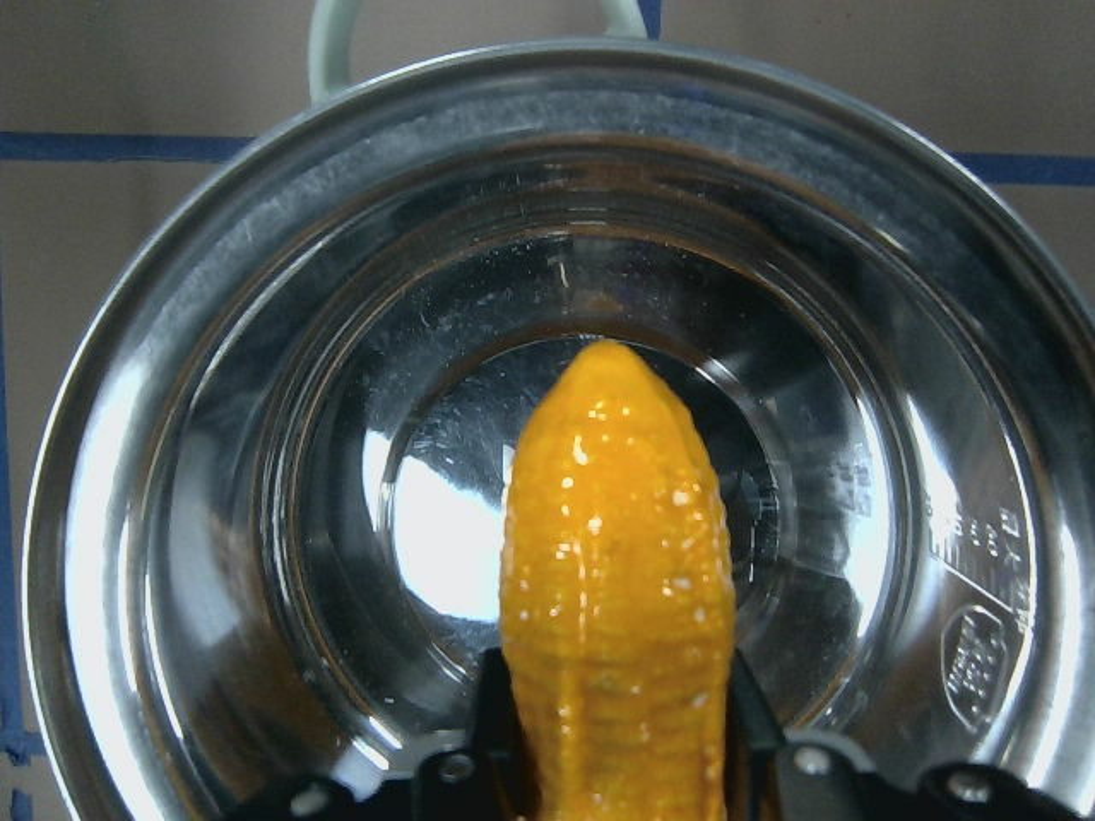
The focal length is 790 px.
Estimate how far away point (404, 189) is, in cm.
17.4
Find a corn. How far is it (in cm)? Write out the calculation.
Location: (618, 590)
Edge pixels: (502, 581), (729, 581)
Size in the image = 729 - 502 = 227 px
Actual size ≈ 3.9 cm
Depth = focal length · actual size / size in the image = 790 · 3.9 / 227 = 13.6 cm
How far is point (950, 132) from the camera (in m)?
0.273
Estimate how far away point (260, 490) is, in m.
0.230
